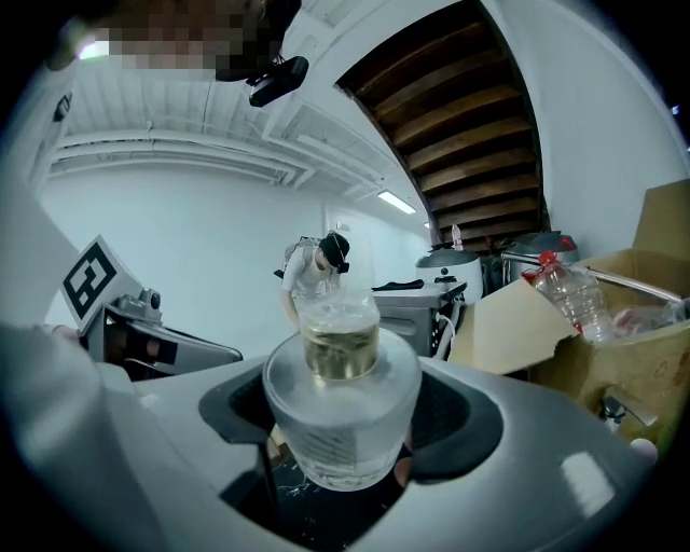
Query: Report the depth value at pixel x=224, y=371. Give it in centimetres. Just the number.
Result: 6.4
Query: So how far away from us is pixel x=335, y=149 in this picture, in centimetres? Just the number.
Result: 149.7
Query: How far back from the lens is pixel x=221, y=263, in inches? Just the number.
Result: 57.6
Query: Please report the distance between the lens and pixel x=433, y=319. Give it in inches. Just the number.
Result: 16.0
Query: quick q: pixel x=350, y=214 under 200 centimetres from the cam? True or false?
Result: False.
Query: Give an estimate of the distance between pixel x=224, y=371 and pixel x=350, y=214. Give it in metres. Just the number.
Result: 2.902
